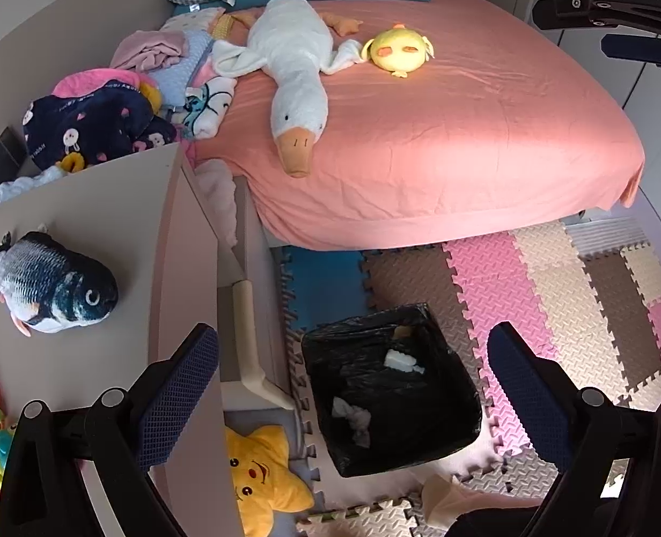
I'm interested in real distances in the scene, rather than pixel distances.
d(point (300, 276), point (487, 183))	25.7 inches.
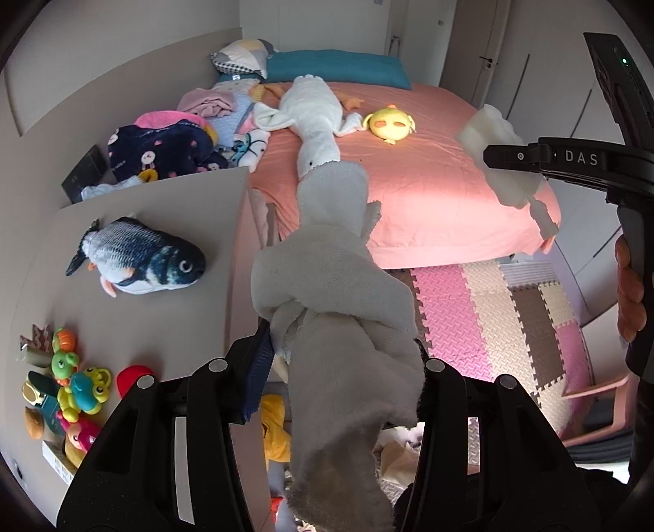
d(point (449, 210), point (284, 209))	23.5 inches.
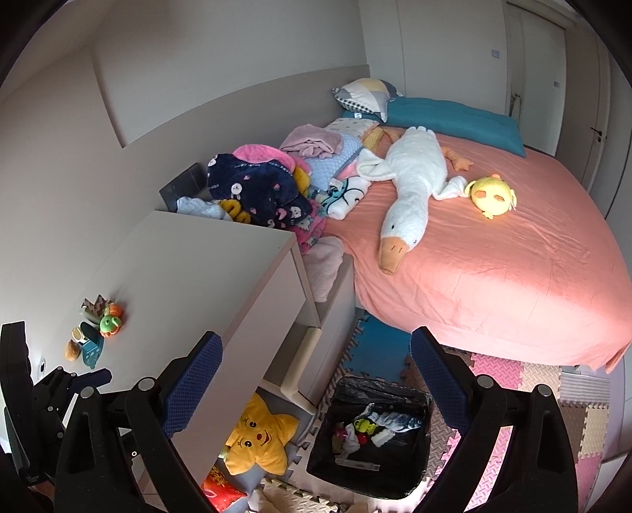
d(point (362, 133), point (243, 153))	33.0 inches.
